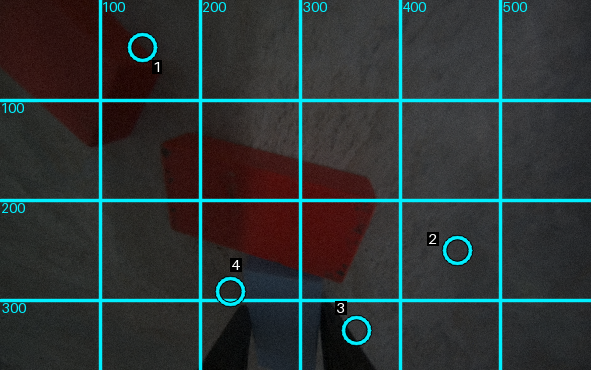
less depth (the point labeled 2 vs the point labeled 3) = The point labeled 2.
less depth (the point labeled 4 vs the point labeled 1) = The point labeled 1.
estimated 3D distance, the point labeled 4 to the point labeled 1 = 0.09 metres.
